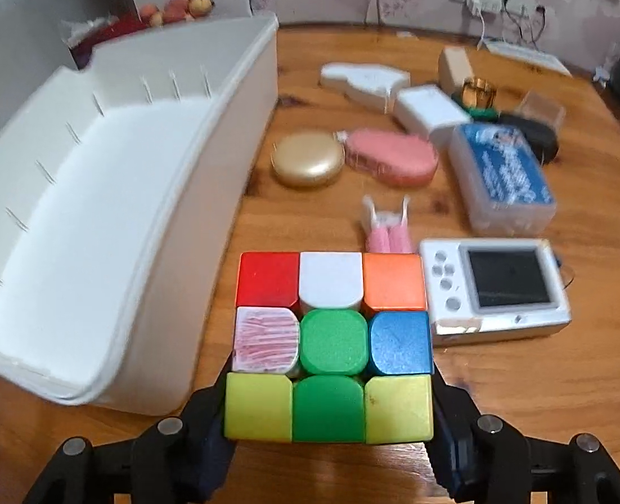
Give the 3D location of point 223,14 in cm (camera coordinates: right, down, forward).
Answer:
(-32.1, -84.7, 100.2)

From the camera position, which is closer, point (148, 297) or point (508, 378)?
point (148, 297)

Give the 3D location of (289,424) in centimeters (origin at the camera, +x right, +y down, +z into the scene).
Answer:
(-0.5, 4.0, 7.3)

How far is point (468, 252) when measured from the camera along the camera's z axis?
178 mm

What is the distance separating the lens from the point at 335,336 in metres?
0.083

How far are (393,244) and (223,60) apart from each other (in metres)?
0.245

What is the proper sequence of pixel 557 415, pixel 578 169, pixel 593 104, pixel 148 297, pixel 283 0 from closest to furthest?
pixel 148 297 < pixel 557 415 < pixel 578 169 < pixel 593 104 < pixel 283 0

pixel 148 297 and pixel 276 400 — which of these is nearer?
pixel 276 400

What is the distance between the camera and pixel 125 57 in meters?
0.286

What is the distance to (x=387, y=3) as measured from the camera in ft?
3.279

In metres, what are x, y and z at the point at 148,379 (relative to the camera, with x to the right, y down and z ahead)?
(-0.065, 0.050, 0.122)

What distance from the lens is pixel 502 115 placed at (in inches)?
9.91

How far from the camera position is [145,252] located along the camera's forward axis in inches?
4.68

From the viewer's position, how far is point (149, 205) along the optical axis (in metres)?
0.248

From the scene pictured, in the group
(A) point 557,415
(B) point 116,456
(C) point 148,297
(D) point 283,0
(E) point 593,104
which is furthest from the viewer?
(D) point 283,0

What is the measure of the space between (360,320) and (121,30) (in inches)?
43.94

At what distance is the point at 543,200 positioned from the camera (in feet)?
0.612

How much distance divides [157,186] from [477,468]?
274 millimetres

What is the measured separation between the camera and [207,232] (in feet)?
0.582

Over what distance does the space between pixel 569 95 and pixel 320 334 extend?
1.540 feet

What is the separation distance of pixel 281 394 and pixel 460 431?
44 millimetres

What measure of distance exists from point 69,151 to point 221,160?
0.817 feet

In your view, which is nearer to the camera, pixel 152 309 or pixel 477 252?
pixel 152 309
